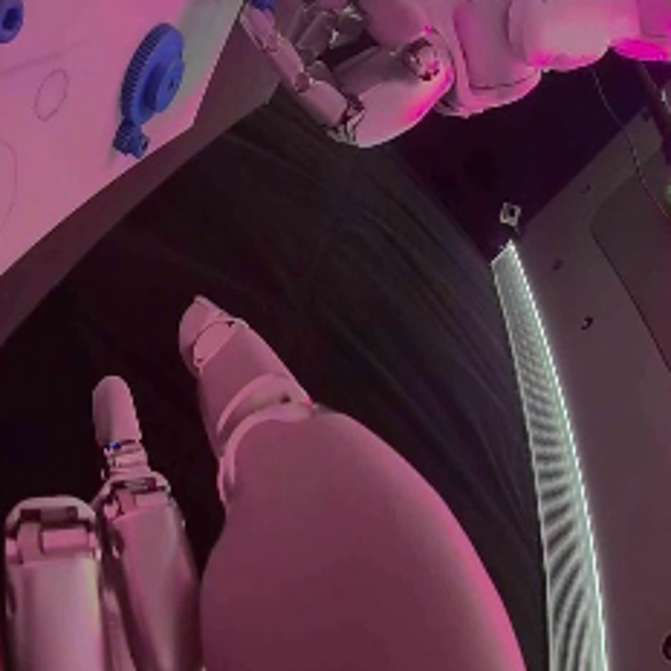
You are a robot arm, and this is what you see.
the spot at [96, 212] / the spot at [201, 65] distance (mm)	148
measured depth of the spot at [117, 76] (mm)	205
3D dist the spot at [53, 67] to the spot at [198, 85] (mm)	231
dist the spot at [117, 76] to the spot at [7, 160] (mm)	89
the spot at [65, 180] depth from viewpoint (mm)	208
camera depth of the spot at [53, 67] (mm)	144
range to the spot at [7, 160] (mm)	142
